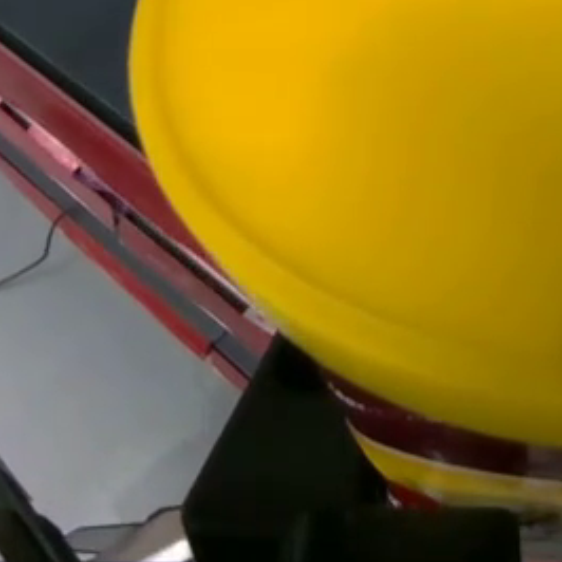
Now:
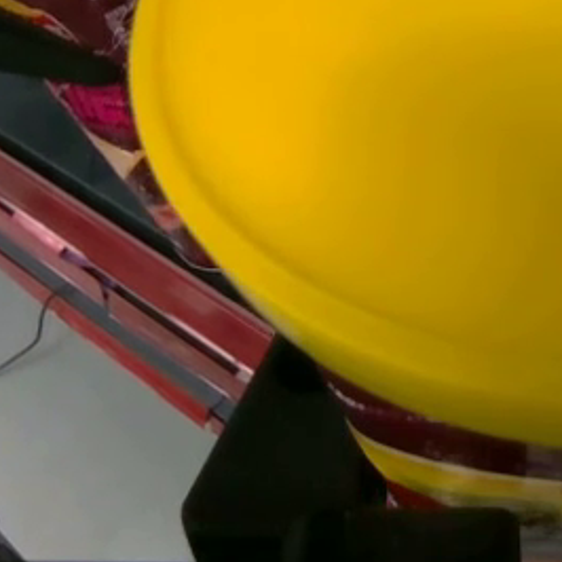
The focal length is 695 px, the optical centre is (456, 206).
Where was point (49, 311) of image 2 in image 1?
[58, 230]
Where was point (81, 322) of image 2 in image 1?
[89, 244]
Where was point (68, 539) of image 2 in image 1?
[63, 455]
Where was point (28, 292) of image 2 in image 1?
[38, 209]
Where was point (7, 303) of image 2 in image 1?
[16, 218]
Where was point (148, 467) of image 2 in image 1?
[146, 394]
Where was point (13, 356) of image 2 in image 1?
[20, 271]
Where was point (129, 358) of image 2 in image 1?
[135, 284]
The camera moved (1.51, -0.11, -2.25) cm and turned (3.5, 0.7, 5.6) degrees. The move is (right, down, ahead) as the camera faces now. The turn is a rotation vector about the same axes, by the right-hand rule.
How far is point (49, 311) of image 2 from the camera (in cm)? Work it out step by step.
Match in image 1: (58, 230)
Lens distortion: small
Corrected for the turn = (58, 230) rotated by (-3.5, -0.7, -5.6) degrees = (51, 313)
Disparity in x = 51 - 49 = 2 px, too small to triangulate
Depth ≈ 144.6 cm
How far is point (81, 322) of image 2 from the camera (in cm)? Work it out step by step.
Match in image 1: (89, 244)
Lens distortion: small
Corrected for the turn = (89, 244) rotated by (-3.5, -0.7, -5.6) degrees = (83, 324)
Disparity in x = 83 - 81 = 2 px, too small to triangulate
Depth ≈ 136.4 cm
